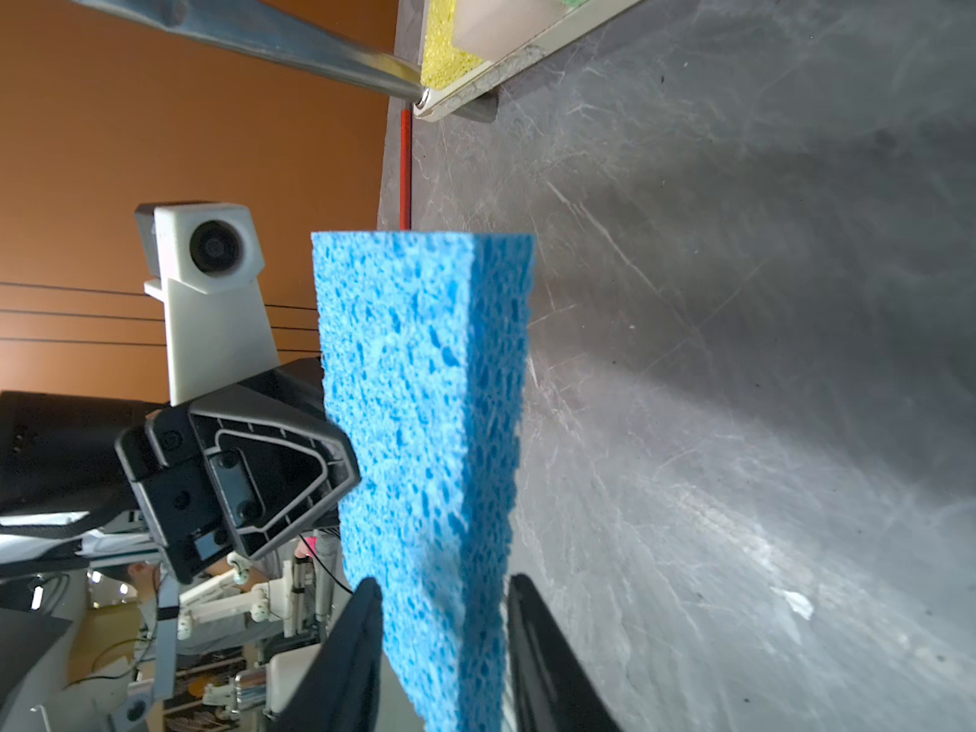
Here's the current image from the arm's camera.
Question: Where is the skewed blue sponge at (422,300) vertically relative to where my hand is pointing, in the wrist camera image, in centimeters? No need to be exact. Format: JSON Use signs: + is up.
Answer: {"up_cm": 6}

